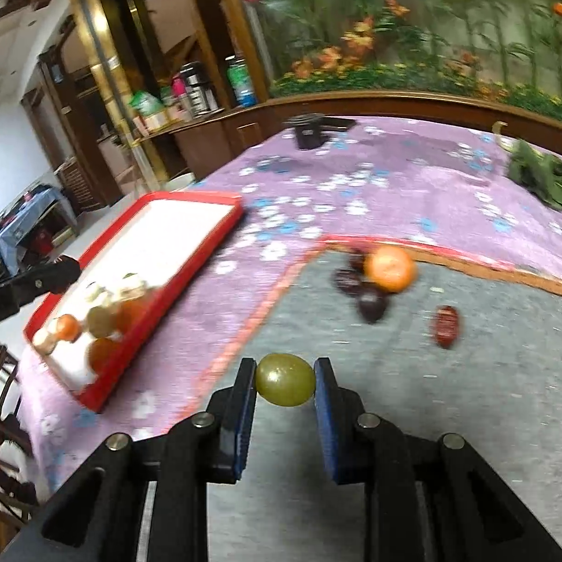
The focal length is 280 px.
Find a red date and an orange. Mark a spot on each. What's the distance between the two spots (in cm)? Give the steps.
Red date: pixel (446, 319), depth ≈ 16.4 cm
Orange: pixel (390, 268), depth ≈ 19.3 cm
Offset across the image ≈ 4.7 cm
Depth offset = 19.3 - 16.4 = 2.9 cm
Total distance = √(offset across the image² + depth offset²) = √(4.7² + 2.9²) = 5.5 cm
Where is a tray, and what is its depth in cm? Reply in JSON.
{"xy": [167, 234], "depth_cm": 35.9}
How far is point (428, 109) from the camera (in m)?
0.877
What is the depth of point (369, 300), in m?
0.186
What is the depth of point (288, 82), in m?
1.146
